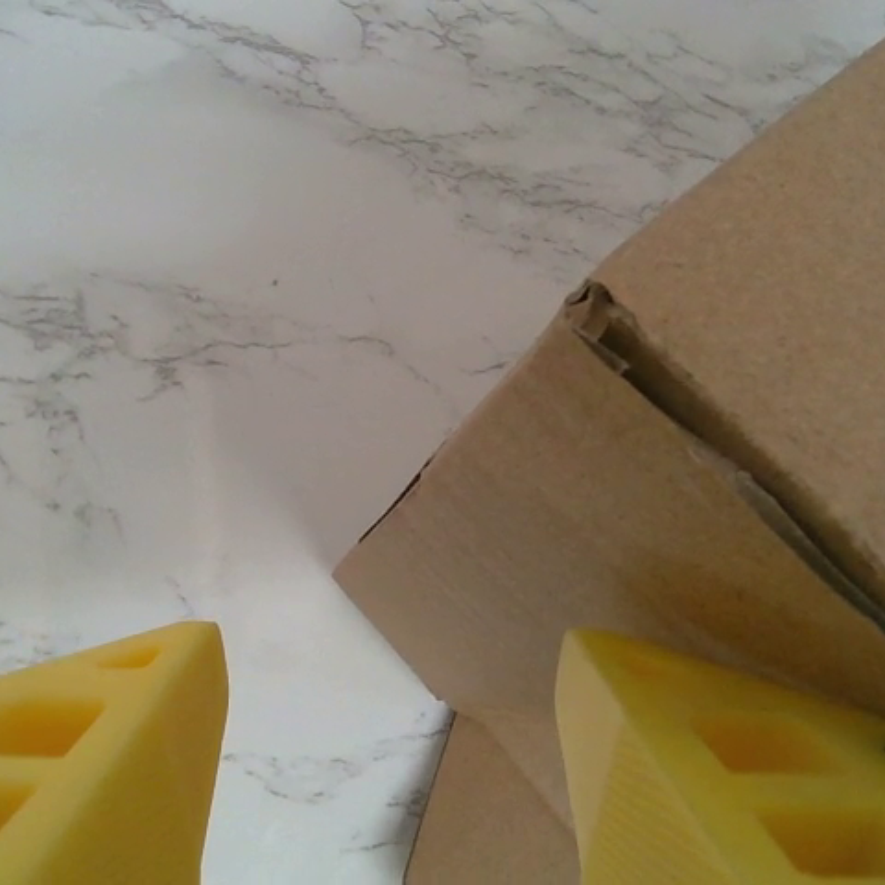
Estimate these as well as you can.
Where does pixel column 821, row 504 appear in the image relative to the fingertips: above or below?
In the image, pixel column 821, row 504 is above the fingertips.

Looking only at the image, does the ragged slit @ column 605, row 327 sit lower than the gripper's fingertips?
No.

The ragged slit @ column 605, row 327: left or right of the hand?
Should be right.

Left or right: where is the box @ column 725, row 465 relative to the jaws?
Right, that's it.

